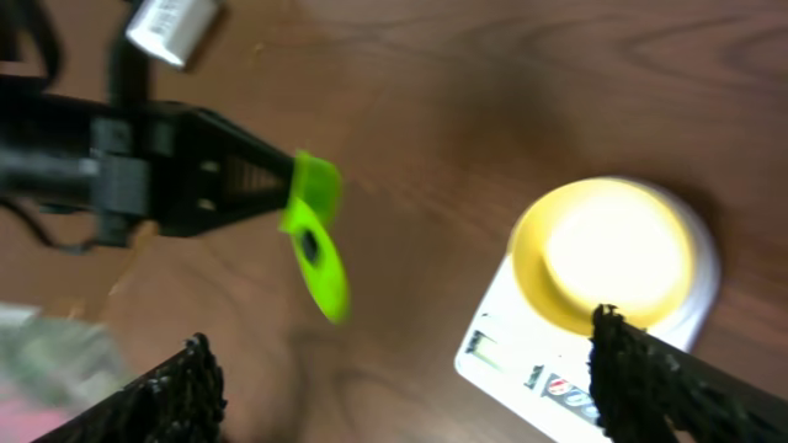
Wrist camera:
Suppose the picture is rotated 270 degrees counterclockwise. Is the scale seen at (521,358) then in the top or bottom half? bottom
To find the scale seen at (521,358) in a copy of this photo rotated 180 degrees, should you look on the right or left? left
